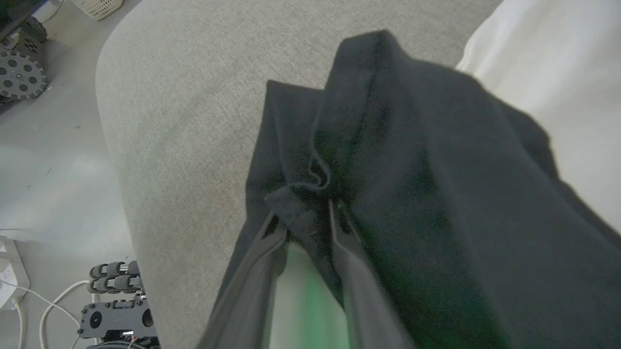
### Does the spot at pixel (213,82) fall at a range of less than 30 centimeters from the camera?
yes

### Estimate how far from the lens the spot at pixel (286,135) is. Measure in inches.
4.5 inches

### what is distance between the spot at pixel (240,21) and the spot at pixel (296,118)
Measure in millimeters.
132 millimeters

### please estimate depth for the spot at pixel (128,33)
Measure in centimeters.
23.8 centimeters

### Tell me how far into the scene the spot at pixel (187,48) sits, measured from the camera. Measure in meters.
0.194 meters

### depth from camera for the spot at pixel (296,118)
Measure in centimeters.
11.7 centimeters

